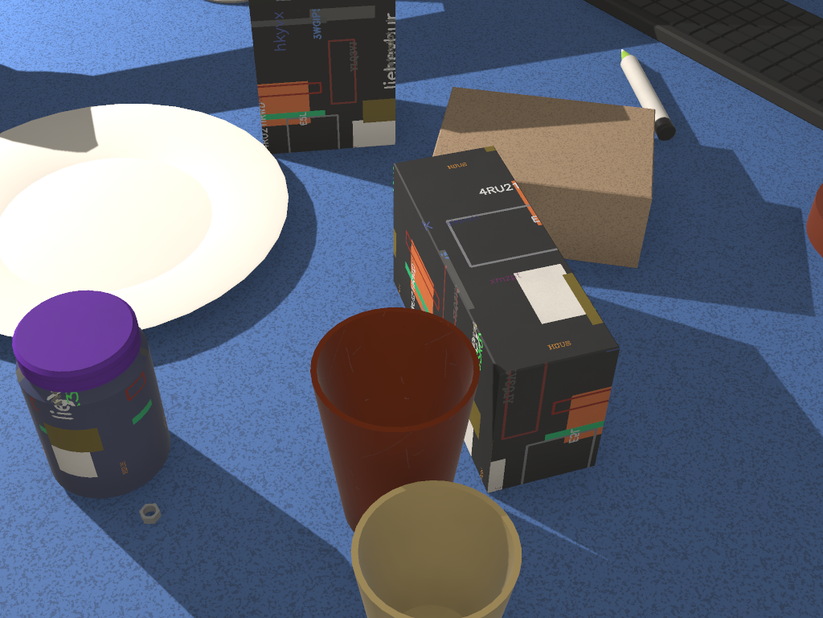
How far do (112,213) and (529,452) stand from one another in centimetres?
35.9

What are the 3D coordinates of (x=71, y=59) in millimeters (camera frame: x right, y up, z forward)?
(-290, 213, 902)

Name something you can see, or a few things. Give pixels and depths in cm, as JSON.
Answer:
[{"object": "box", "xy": [506, 313], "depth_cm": 54.6}, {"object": "cup", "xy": [393, 390], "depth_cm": 55.9}]

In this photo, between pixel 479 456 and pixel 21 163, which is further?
pixel 21 163

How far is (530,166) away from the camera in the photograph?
2.289 feet

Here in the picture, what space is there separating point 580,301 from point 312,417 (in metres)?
0.176

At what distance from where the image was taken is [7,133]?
31.34 inches

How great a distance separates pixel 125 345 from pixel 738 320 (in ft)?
1.274

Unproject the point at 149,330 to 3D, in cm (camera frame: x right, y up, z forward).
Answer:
(-16.6, -1.4, 67.1)

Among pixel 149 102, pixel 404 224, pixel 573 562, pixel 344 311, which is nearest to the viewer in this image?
pixel 573 562

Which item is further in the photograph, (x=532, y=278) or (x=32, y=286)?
(x=32, y=286)

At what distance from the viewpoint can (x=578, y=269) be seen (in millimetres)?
717

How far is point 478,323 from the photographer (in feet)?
1.774

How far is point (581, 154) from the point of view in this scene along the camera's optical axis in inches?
27.90

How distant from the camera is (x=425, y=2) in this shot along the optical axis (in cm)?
98.2

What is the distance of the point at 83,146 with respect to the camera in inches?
31.41

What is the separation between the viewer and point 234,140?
0.796 meters

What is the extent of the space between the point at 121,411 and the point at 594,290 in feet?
1.061
